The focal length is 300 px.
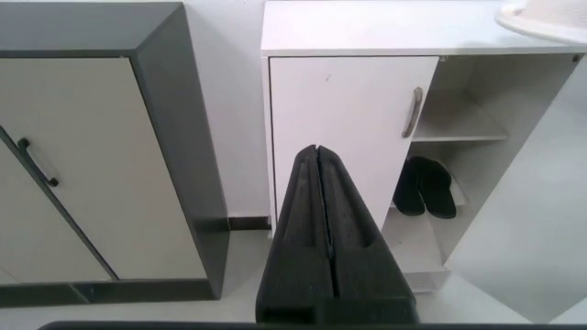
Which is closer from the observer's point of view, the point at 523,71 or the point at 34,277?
the point at 523,71

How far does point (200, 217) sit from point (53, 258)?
0.321 m

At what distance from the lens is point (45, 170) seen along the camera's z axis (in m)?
0.481

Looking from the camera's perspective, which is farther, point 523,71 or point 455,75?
point 455,75

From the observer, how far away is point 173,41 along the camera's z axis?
50.5cm

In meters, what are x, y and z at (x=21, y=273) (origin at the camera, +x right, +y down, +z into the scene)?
(-0.603, 0.233, 0.658)

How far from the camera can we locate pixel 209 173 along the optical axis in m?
0.726

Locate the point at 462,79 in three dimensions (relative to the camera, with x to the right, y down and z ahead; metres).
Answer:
(0.368, -0.194, 0.643)

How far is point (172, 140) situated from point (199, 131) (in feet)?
0.490

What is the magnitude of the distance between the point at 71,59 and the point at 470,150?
71.1 cm

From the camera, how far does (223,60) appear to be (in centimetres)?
62.2

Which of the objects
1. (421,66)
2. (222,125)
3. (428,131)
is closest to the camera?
(421,66)

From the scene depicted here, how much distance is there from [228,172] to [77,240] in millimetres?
364

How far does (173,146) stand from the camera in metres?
0.506

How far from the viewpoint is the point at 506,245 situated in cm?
59.0

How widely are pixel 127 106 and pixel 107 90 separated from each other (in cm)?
3.1

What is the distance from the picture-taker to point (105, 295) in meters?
0.768

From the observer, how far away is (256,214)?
92.3 centimetres

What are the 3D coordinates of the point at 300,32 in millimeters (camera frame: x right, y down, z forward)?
(10, -189, 414)

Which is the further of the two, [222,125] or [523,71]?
[222,125]

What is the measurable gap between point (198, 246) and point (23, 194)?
0.316 m

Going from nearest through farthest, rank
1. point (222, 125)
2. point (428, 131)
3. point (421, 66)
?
point (421, 66), point (428, 131), point (222, 125)

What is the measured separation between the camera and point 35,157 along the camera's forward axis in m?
0.461
